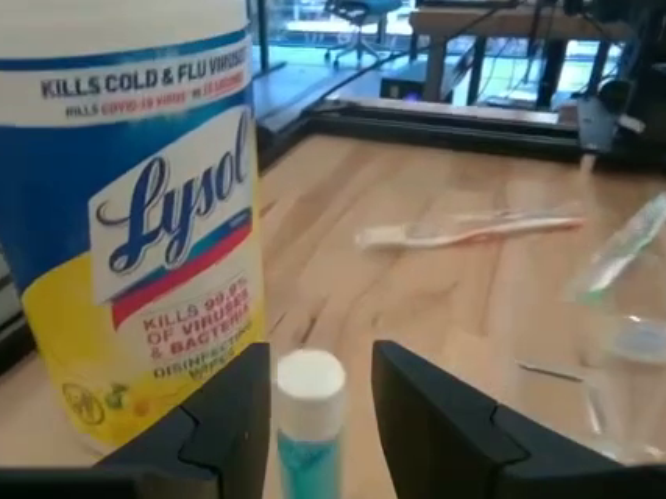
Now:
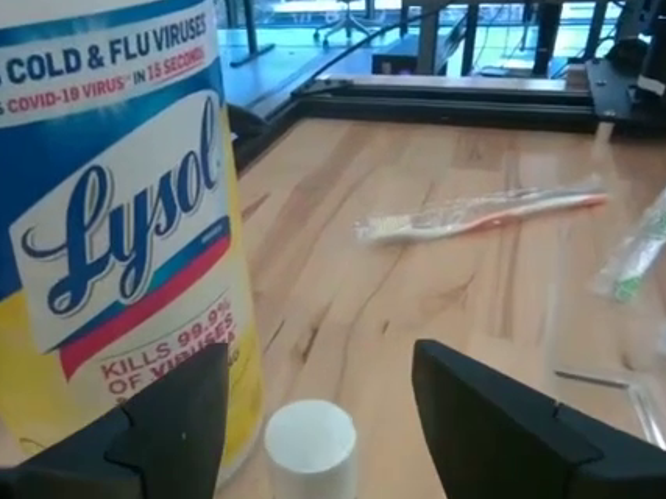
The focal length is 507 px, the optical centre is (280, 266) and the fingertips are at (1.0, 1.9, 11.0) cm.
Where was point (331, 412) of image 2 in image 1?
[328, 357]
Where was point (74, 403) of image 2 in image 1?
[118, 350]
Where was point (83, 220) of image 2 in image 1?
[144, 199]
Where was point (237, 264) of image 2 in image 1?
[255, 248]
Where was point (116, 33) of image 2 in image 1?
[184, 60]
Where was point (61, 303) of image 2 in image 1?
[119, 264]
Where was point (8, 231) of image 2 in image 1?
[87, 203]
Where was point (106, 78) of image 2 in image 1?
[174, 92]
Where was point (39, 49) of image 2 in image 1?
[130, 68]
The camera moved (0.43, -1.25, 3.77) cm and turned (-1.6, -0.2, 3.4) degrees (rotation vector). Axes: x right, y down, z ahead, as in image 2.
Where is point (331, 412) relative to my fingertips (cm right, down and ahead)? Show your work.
Same point in image 1: (328, 357)
Lens distortion: small
Without the rotation = (328, 357) rotated by (1.6, 0.2, -3.4) degrees = (334, 339)
Disparity in y = 339 - 412 = -73 px
Pixels from centre = 339 - 266 = 73 px
Depth = (focal length * move down - pixels from centre * move ahead) / disparity = (507 * (-1.25) - 73 * 3.77) / (-73) = (-633.75 - 275.21) / (-73) = -908.96 / (-73) = 12.5 cm
Right of the camera = (x - centre x) * depth / focal length = (331 - 280) * 12.5 / 507 = 1.3 cm
Down from the camera = (y - centre y) * depth / focal length = (412 - 266) * 12.5 / 507 = 3.6 cm
From the fingertips = (right, down, depth) - fingertips = (1.3, 3.6, 12.5) - (1.0, 1.9, 11.0) = (0.3, 1.7, 1.5) cm
Would closing now pinch that exact spot? no
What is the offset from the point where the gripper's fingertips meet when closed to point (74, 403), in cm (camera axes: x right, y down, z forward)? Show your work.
Same point in image 1: (118, 350)
Lens distortion: small
Without the rotation = (118, 350) rotated by (1.6, 0.2, -3.4) degrees = (125, 345)
Disparity in y = 345 - 403 = -58 px
Pixels from centre = 345 - 266 = 79 px
Depth = (focal length * move down - pixels from centre * move ahead) / disparity = (507 * (-1.25) - 79 * 3.77) / (-58) = (-633.75 - 297.83) / (-58) = -931.58 / (-58) = 16.1 cm
Right of the camera = (x - centre x) * depth / focal length = (74 - 280) * 16.1 / 507 = -6.5 cm
Down from the camera = (y - centre y) * depth / focal length = (403 - 266) * 16.1 / 507 = 4.4 cm
From the fingertips = (right, down, depth) - fingertips = (-6.5, 4.4, 16.1) - (1.0, 1.9, 11.0) = (-7.5, 2.5, 5.1) cm
Would closing now pinch that exact spot? no
